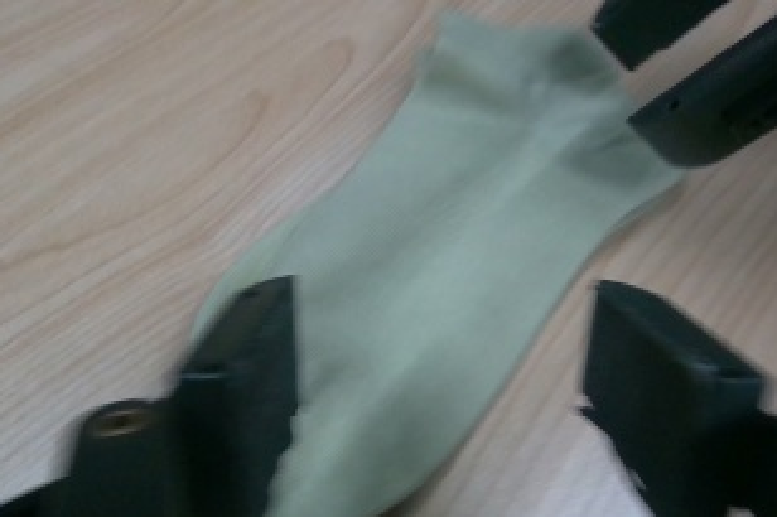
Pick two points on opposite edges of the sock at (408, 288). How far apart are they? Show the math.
Actual size ≈ 8.1 cm
Edges: (309, 205), (510, 374)
Size in the image = √((510 − 309)² + (374 − 205)²) = 263 px
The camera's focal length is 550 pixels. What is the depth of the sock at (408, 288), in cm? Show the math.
Depth = focal length × actual size ÷ size in the image = 550 × 8.1 ÷ 263 = 16.9 cm
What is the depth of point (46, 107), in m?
0.18
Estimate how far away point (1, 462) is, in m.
0.13
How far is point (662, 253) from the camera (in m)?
0.18
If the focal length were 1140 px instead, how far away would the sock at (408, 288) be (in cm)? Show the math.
Depth = focal length × actual size ÷ size in the image = 1140 × 8.1 ÷ 263 = 35.1 cm
